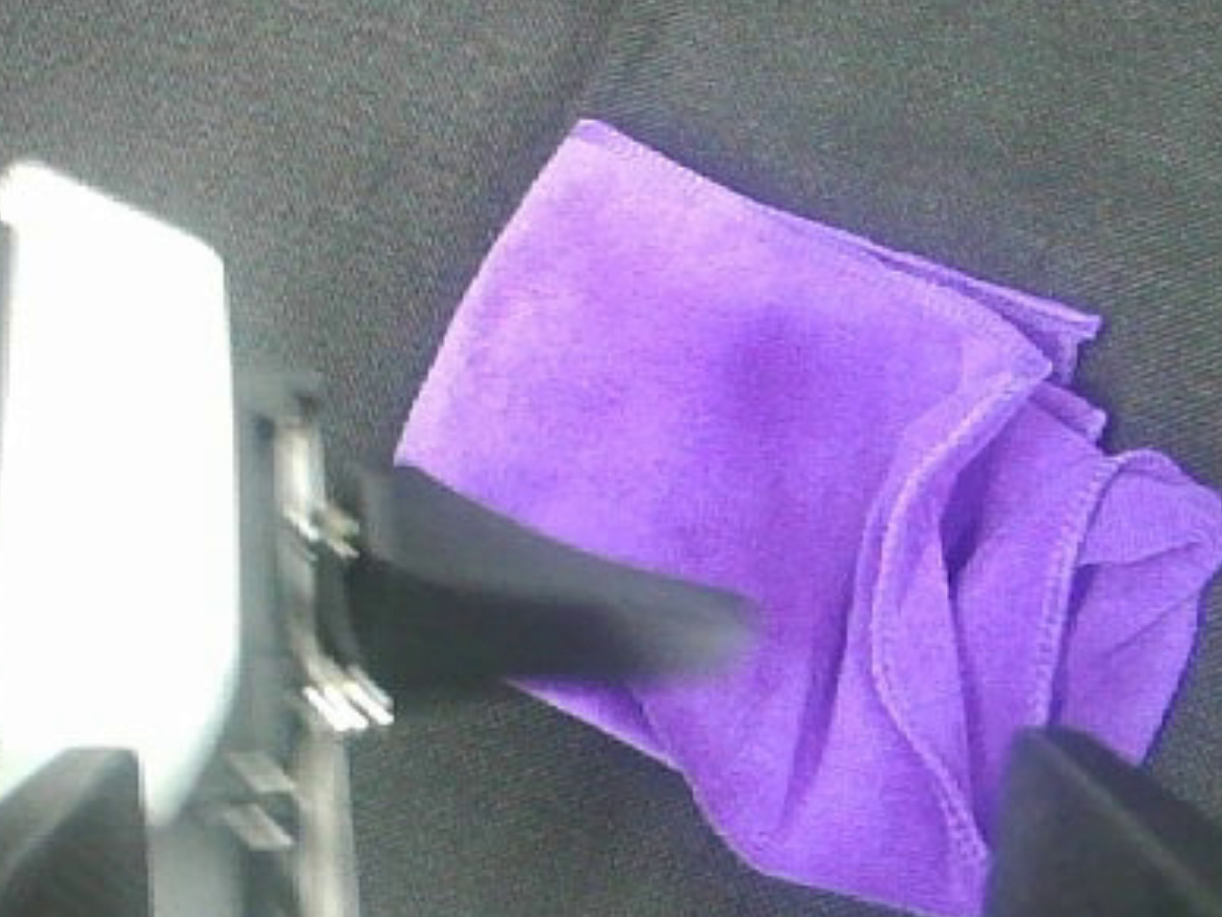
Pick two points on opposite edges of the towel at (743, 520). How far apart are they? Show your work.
True size: about 18.8 cm
Edge pixels: (419, 393), (1172, 689)
Size in the image = sqrt((1172 - 419)^2 + (689 - 393)^2) = 809 px
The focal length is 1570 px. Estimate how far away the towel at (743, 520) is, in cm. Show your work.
Depth = focal length * true size / size in the image = 1570 * 18.8 / 809 = 36.5 cm
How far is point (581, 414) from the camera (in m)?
0.384
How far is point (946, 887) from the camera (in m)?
0.343
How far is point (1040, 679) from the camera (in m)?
0.349
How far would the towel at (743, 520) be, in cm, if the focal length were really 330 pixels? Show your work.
Depth = focal length * true size / size in the image = 330 * 18.8 / 809 = 7.7 cm
